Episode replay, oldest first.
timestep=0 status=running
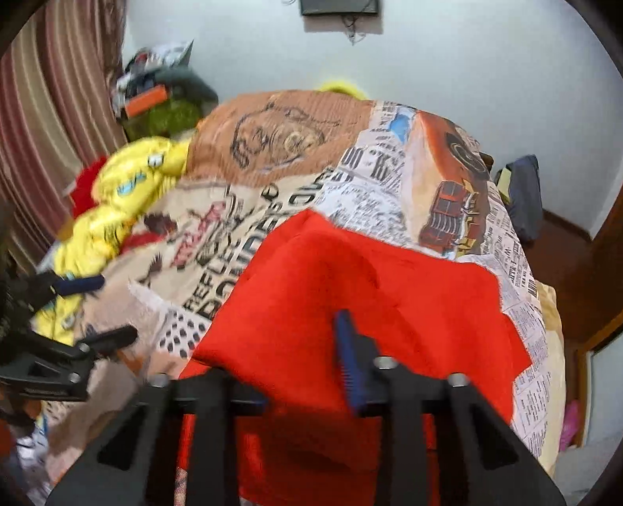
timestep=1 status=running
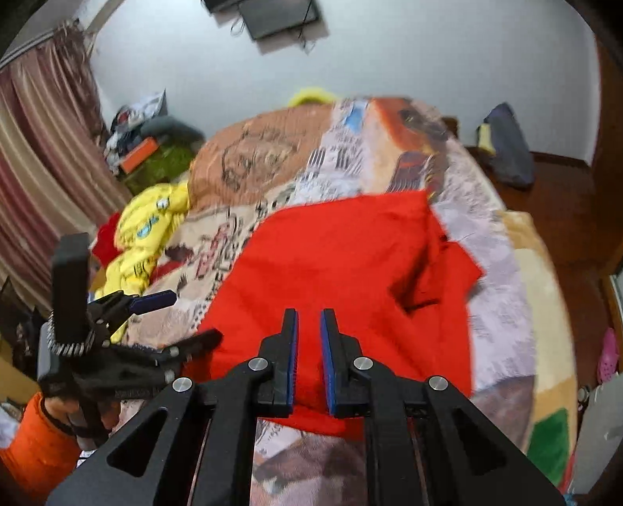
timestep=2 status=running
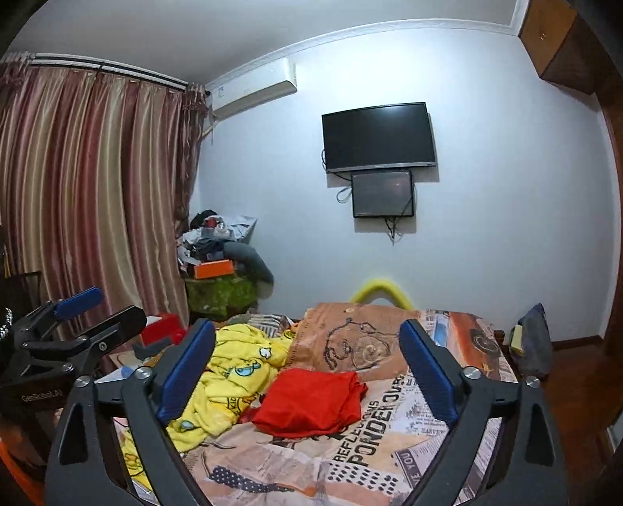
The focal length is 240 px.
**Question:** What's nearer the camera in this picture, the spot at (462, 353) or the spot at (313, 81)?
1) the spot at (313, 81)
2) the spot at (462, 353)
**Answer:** 2)

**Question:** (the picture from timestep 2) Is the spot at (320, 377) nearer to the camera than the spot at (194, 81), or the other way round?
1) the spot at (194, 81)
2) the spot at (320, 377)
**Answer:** 2)

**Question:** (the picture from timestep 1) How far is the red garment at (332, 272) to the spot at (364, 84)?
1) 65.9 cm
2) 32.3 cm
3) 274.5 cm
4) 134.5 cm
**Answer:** 4)

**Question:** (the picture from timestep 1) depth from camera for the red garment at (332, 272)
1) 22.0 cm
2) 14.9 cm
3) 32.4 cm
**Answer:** 1)

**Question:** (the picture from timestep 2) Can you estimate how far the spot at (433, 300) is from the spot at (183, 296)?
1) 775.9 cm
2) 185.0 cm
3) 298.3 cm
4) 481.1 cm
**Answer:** 2)

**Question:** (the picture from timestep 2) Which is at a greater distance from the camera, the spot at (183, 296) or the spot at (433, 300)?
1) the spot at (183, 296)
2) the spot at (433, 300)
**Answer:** 1)

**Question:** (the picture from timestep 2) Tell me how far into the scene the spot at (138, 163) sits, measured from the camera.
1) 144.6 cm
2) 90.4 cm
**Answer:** 1)

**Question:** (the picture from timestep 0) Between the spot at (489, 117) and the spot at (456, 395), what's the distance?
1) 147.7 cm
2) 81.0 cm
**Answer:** 1)

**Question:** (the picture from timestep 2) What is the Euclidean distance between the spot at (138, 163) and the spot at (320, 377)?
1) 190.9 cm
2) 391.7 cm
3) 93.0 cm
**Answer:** 1)

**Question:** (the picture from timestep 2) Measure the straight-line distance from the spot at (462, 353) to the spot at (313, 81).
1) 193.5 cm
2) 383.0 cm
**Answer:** 1)

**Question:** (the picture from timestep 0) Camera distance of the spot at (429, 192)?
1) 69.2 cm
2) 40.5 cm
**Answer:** 2)

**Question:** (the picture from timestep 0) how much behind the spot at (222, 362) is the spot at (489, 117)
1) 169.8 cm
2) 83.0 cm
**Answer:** 2)

